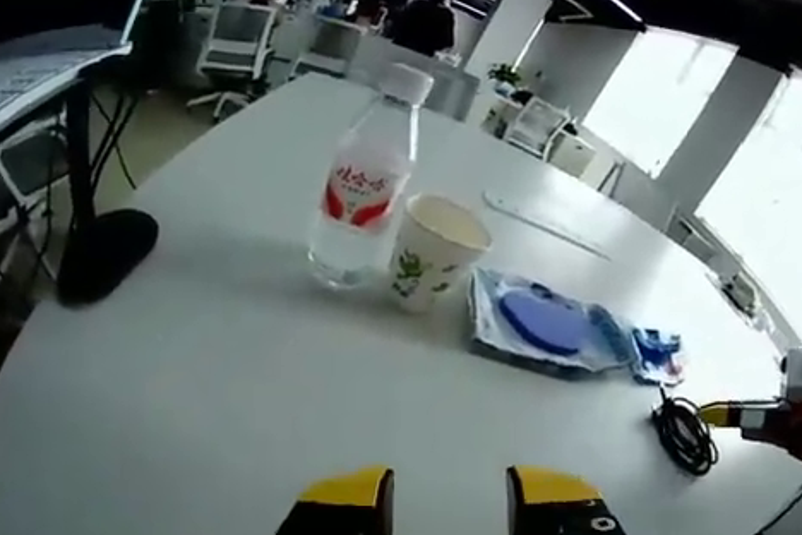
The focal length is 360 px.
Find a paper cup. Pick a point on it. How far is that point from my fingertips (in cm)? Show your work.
Where the fingertips would meet: at (443, 451), depth: about 12.4 cm
Paper cup: at (442, 237), depth: about 24.9 cm
Ahead = object depth - fingertip depth = 24.9 - 12.4 = 12.5 cm
Right of the fingertips: about -0.3 cm
Down from the fingertips: about -10.2 cm
Total distance = sqrt(ahead^2 + right^2 + down^2) = sqrt(12.5^2 + (-0.3)^2 + (-10.2)^2) = 16.1 cm
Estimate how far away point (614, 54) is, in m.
3.60
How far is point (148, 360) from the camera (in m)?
0.16
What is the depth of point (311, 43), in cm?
193.7
